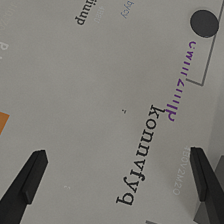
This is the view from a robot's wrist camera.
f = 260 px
Q1. Checking: how far is the spot at pixel (103, 72) from my camera right now?
A1. approximately 198 mm

Q2. How far away from the viewer does the spot at pixel (160, 14) sit?
A2. approximately 211 mm

Q3. Between the spot at pixel (160, 14) and the coin at (204, 24), what's the distance?
A3. approximately 38 mm

